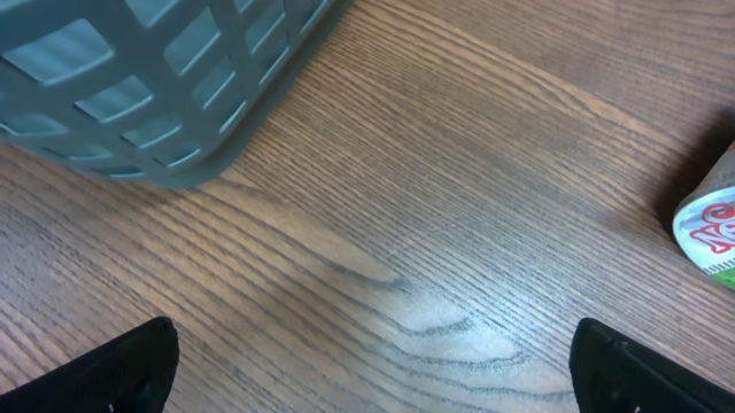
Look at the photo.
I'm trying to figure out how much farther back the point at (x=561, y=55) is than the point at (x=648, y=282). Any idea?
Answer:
0.047 m.
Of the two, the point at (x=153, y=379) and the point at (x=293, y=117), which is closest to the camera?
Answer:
The point at (x=153, y=379).
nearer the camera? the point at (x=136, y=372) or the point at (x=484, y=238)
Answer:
The point at (x=136, y=372).
